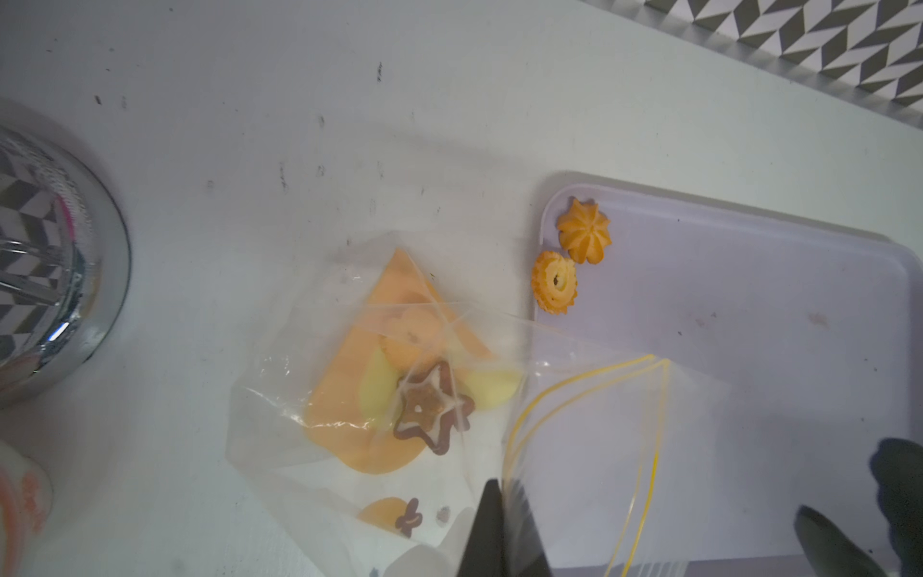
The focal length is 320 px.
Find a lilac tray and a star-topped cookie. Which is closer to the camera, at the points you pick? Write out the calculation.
Lilac tray: pixel (783, 307), depth: about 28.8 cm
Star-topped cookie: pixel (434, 407), depth: about 20.8 cm
Compare the depths: 20.8 < 28.8
Closer: star-topped cookie
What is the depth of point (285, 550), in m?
0.201
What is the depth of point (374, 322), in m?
0.211
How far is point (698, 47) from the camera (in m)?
0.300
